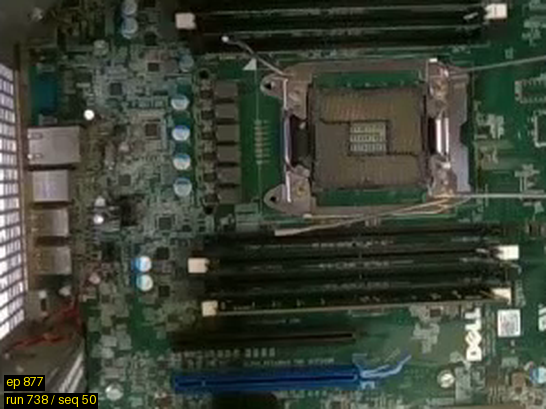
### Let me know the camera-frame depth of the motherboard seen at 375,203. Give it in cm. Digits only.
36.3

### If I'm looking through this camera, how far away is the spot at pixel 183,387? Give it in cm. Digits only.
35.1

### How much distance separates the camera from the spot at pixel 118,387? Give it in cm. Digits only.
35.3

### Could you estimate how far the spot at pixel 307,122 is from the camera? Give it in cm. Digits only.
35.7

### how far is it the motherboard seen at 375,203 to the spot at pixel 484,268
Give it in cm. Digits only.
6.1

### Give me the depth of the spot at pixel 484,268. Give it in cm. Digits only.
36.5

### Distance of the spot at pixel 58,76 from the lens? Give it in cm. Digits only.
34.2

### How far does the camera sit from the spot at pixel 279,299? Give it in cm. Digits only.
35.7

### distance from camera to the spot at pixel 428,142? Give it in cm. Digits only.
36.3

